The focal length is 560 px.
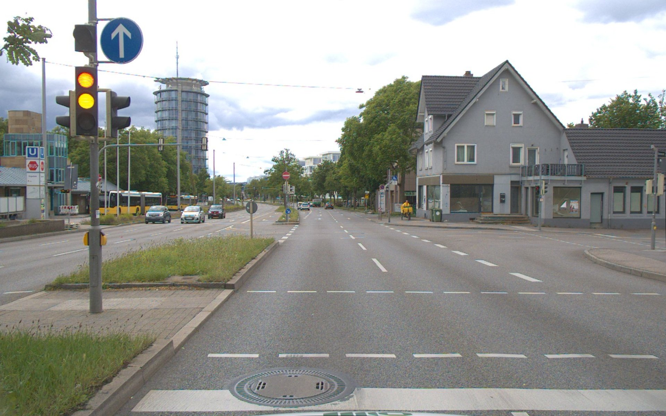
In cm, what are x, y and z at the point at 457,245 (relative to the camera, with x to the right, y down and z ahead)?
(453, 150, 2140)

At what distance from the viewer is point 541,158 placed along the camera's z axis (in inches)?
1739

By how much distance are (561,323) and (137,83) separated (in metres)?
6.55

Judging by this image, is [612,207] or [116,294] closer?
[116,294]

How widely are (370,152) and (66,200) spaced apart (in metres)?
36.8

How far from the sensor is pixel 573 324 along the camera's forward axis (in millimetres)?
7464

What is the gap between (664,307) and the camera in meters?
8.73

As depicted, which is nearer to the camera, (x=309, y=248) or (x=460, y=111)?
(x=309, y=248)

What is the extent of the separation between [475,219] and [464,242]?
2075cm

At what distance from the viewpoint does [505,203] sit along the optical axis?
44025 mm

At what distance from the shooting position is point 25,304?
8.30 m

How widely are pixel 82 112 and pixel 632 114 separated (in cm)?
5201

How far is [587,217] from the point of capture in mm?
40130

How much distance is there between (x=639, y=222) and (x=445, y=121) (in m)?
16.2

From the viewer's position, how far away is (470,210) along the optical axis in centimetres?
4422

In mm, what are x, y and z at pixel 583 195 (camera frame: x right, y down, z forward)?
(17566, -648, 40111)

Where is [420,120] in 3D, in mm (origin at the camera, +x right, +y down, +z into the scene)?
(7554, -7410, 51583)

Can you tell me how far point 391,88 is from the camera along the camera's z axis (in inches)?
2463

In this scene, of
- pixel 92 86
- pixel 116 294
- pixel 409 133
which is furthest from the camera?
pixel 409 133

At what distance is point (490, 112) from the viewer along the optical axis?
4383cm

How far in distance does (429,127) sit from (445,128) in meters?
5.82

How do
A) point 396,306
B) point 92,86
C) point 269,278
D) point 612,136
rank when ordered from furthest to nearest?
point 612,136 > point 269,278 > point 396,306 > point 92,86

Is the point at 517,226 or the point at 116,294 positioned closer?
the point at 116,294
